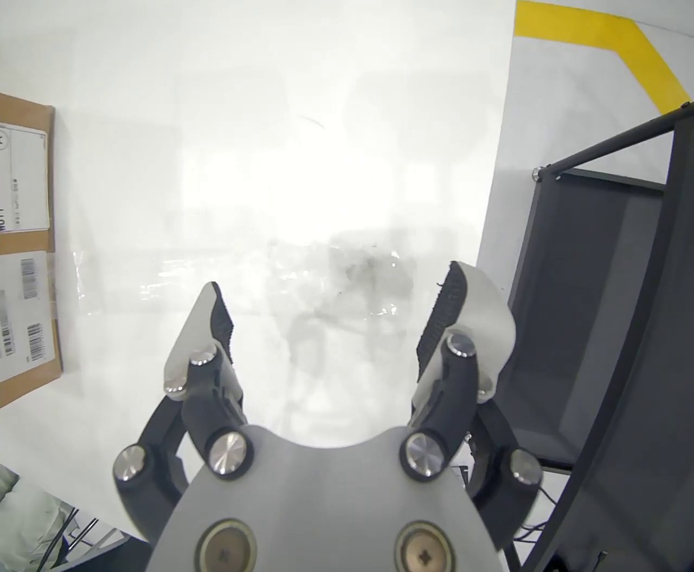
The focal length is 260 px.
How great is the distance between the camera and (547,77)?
1.895ft

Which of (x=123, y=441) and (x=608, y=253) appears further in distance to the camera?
(x=608, y=253)

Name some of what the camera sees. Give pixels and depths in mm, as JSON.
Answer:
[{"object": "tape", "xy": [244, 277], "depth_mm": 169}]

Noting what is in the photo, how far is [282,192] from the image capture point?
0.505 ft

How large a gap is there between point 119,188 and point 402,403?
0.801ft

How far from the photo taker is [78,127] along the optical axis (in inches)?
6.85

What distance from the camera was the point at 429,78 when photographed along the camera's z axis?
0.13 metres

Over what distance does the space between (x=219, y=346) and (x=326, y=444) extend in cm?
14.0

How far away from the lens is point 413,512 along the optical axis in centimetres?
4.6

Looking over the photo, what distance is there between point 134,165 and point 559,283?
802 millimetres

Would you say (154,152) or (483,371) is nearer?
(483,371)

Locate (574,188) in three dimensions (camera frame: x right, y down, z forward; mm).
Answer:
(546, -199, 549)

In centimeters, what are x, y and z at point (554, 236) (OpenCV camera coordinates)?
(51.5, -9.0, 57.6)

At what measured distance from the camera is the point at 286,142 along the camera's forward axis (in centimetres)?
14.8

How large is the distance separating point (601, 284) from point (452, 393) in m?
0.78

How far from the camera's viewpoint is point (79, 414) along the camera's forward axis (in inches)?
9.11

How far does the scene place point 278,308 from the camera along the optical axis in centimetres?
16.8

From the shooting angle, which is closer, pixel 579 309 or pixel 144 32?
pixel 144 32
